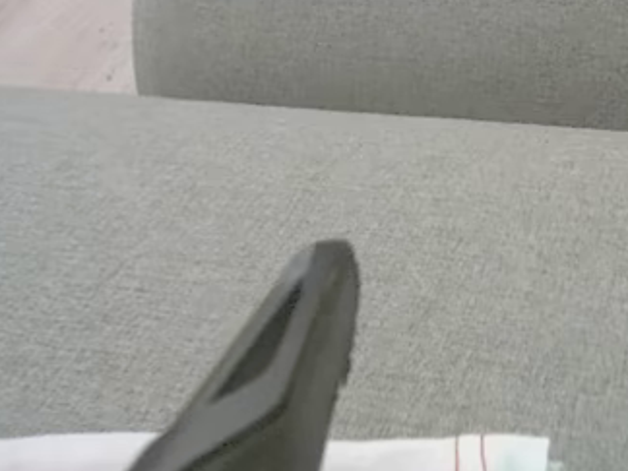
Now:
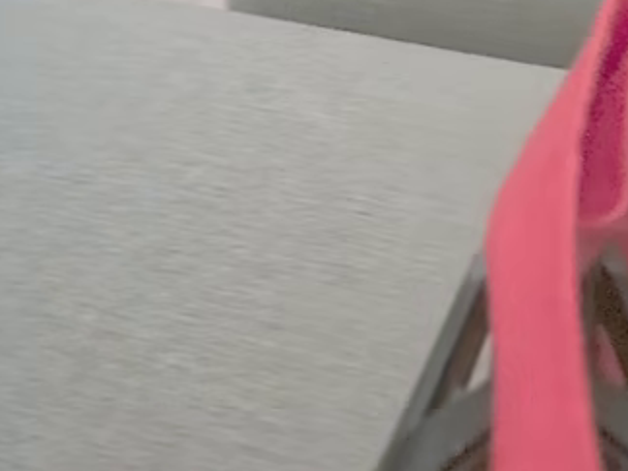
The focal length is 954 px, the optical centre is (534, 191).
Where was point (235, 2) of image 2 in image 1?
[140, 88]
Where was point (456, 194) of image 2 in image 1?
[251, 259]
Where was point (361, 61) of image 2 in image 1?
[191, 126]
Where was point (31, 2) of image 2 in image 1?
out of view
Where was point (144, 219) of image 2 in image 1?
out of view
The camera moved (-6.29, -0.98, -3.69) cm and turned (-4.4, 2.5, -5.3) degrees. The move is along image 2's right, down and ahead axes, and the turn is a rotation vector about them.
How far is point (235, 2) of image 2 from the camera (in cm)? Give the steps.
In image 1: (140, 88)
Lens distortion: small
Corrected for the turn = (140, 88) rotated by (4.4, -2.5, 5.3) degrees = (100, -29)
Disparity in x = 100 - 235 = -135 px
Pixels from centre = 100 - 534 = -434 px
Depth = (focal length * move right - pixels from centre * move ahead) / disparity = (954 * (-6.29) - (-434) * (-3.69)) / (-135) = (-6000.66 - 1601.46) / (-135) = -7602.12 / (-135) = 56.3 cm
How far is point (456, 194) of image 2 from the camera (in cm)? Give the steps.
In image 1: (251, 259)
Lens distortion: small
Corrected for the turn = (251, 259) rotated by (4.4, -2.5, 5.3) degrees = (204, 157)
Disparity in x = 204 - 456 = -252 px
Pixels from centre = 204 - 534 = -330 px
Depth = (focal length * move right - pixels from centre * move ahead) / disparity = (954 * (-6.29) - (-330) * (-3.69)) / (-252) = (-6000.66 - 1217.7) / (-252) = -7218.36 / (-252) = 28.6 cm
